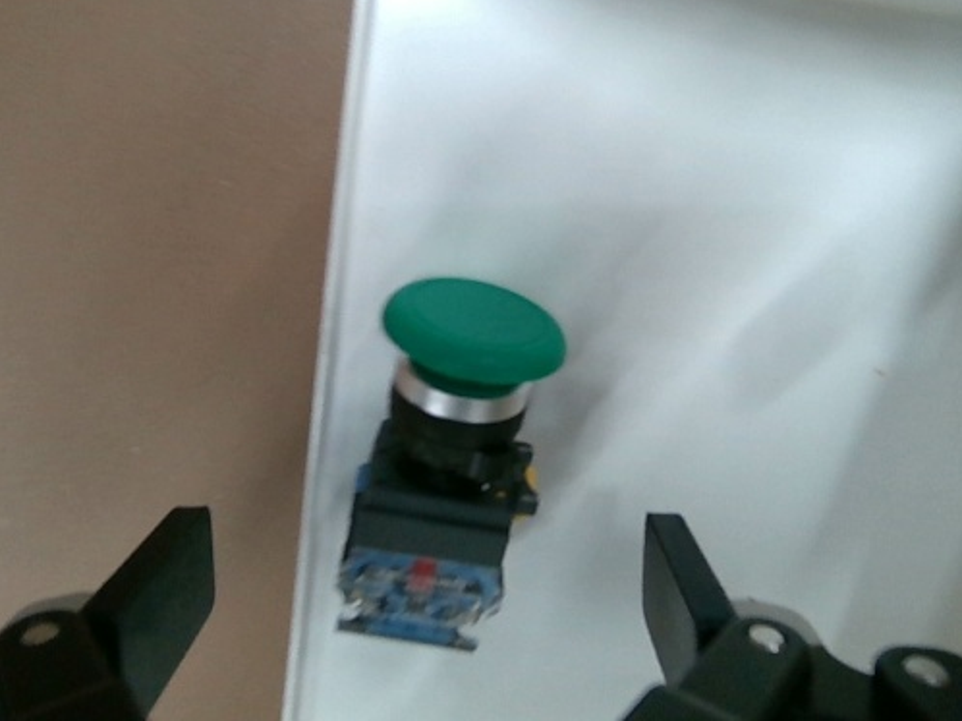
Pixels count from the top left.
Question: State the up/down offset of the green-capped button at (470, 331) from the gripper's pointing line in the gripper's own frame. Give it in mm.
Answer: Around 47 millimeters up, I think.

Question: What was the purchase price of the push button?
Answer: The photo does not show its price.

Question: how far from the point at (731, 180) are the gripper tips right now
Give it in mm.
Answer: About 98 millimeters from the point at (731, 180).

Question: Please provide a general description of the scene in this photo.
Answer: A push button with a green mushroom-shaped cap, a silver-coloured collar and a black and blue body lies on a glossy white surface. A plain brown surface occupies the left side of the photo. Two black gripper fingers are visible at the lower left and lower right.

